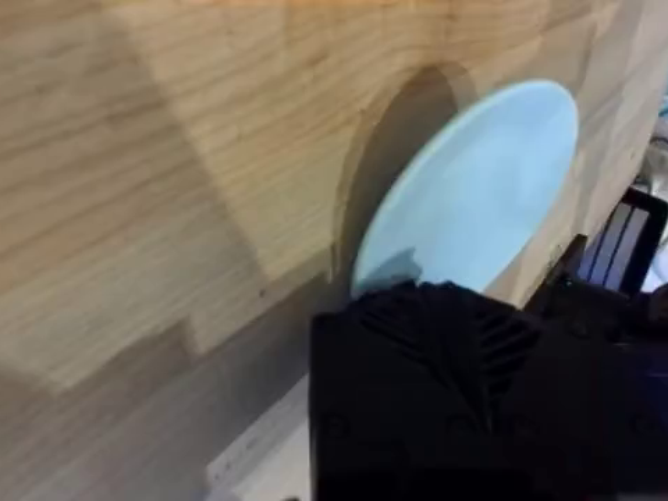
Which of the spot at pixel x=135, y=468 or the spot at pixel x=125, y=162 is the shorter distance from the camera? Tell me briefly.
Closer: the spot at pixel x=125, y=162
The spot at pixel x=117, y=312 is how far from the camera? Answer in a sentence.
I'd estimate 10.5 centimetres.
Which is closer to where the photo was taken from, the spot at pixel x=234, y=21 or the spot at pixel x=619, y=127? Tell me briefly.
Closer: the spot at pixel x=234, y=21
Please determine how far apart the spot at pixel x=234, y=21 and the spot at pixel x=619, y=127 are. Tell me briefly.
Around 57.0 centimetres, point to point.
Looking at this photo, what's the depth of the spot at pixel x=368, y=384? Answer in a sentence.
The depth is 14.1 centimetres.
